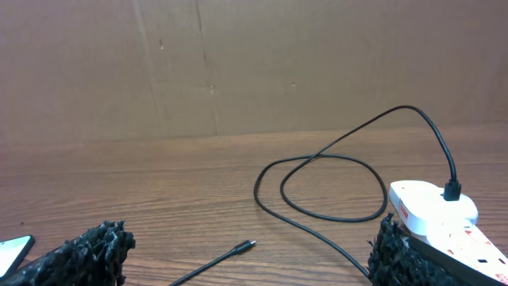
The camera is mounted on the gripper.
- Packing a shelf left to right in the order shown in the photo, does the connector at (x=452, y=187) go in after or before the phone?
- After
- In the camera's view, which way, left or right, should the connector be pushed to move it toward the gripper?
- Left
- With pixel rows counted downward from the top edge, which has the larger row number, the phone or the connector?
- The phone
